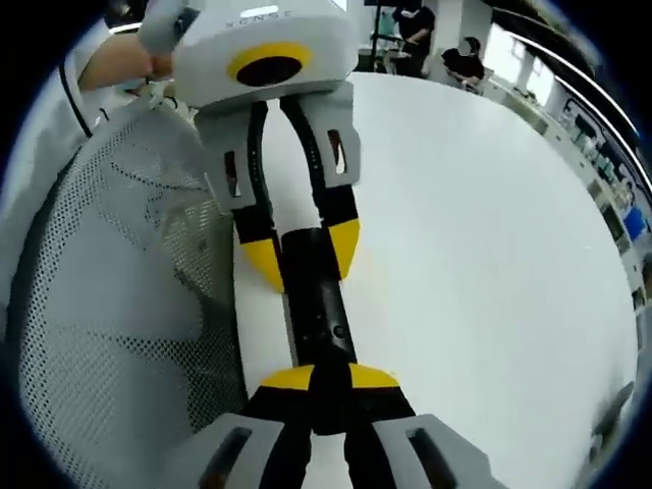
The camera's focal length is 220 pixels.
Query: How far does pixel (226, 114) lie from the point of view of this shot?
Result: I'd estimate 9.2 centimeters.
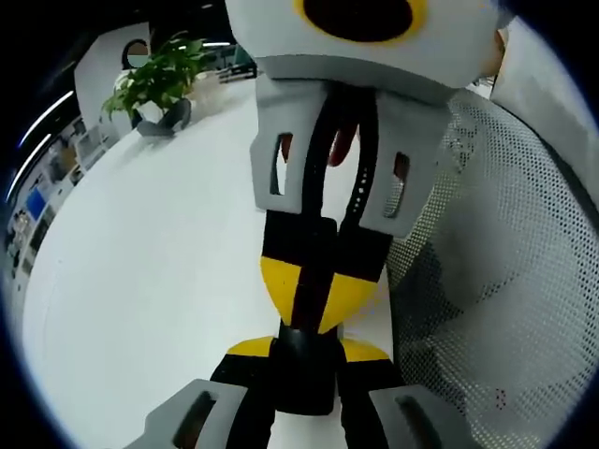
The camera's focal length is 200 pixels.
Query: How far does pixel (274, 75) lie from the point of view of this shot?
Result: I'd estimate 6.0 centimeters.
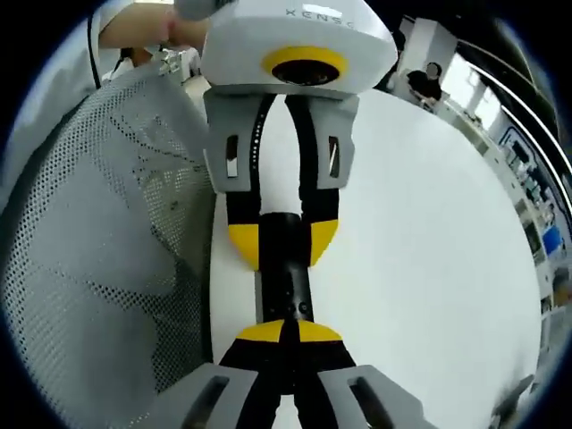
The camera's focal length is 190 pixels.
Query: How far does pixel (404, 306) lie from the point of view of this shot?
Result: I'd estimate 15.1 centimeters.
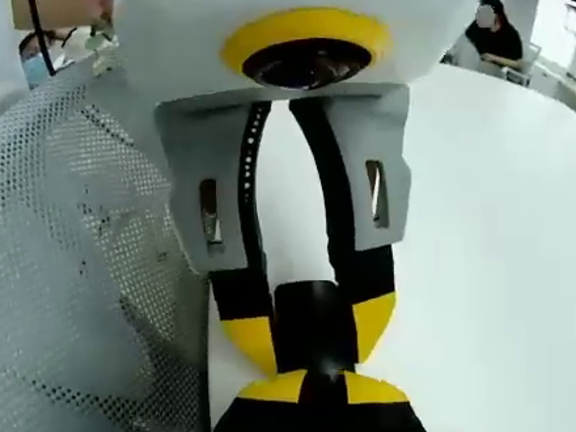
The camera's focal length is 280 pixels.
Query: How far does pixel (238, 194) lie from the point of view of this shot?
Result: I'd estimate 10.2 centimeters.
